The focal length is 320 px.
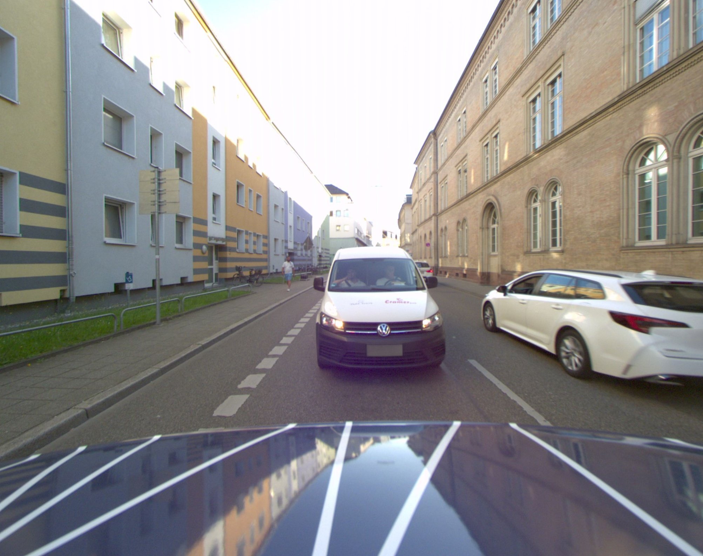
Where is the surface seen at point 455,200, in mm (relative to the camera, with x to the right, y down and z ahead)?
(8135, -6056, 24662)

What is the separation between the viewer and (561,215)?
468 inches

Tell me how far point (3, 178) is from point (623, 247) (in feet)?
48.3

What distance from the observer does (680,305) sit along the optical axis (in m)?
3.23

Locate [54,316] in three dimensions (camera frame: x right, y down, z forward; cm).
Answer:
(-710, 92, 763)

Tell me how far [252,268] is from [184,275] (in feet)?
25.5

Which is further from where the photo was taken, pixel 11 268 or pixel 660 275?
pixel 660 275

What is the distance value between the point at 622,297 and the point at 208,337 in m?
6.99

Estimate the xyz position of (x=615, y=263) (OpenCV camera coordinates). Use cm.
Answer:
(747, -43, 909)

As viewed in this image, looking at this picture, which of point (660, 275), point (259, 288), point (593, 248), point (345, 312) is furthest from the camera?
point (259, 288)

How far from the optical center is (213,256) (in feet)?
53.0

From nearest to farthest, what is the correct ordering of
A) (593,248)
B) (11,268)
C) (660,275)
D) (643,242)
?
(11,268) < (660,275) < (643,242) < (593,248)

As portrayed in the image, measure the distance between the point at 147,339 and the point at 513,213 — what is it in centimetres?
1531

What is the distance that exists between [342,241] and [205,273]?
5231cm

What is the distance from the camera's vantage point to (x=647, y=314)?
3348 millimetres

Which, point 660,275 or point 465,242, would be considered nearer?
point 660,275

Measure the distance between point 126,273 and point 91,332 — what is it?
366cm

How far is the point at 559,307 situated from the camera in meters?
4.75

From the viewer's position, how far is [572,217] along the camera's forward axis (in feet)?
35.7

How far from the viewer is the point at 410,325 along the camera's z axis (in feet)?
13.2

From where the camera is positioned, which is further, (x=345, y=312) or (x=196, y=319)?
(x=196, y=319)

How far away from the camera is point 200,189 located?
13960mm

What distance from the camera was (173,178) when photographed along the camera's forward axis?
6.89m
